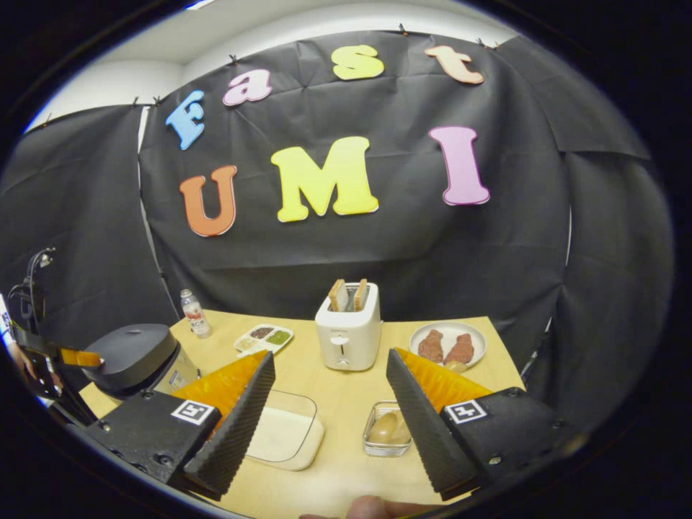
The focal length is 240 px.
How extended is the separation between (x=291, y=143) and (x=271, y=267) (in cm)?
54.6

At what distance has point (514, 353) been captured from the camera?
776 mm

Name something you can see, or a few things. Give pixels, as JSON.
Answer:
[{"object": "table", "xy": [327, 468]}]

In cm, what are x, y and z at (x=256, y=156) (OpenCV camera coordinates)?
(-33.9, -45.6, 77.4)

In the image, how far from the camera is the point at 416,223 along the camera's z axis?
0.744 meters

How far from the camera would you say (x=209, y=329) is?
667 mm

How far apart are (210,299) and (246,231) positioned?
425 millimetres

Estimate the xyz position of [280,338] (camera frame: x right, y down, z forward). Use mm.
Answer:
(-193, 267, 637)

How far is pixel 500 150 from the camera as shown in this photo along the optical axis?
62.5cm

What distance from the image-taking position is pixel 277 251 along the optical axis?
0.845m

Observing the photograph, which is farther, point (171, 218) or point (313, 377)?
point (171, 218)

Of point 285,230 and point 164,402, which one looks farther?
point 285,230

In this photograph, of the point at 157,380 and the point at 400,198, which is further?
the point at 400,198

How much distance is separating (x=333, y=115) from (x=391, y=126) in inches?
8.63

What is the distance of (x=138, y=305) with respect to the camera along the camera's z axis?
757mm

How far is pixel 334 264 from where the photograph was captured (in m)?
0.815

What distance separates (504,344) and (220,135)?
5.198 ft

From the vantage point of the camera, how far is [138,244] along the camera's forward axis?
29.08 inches
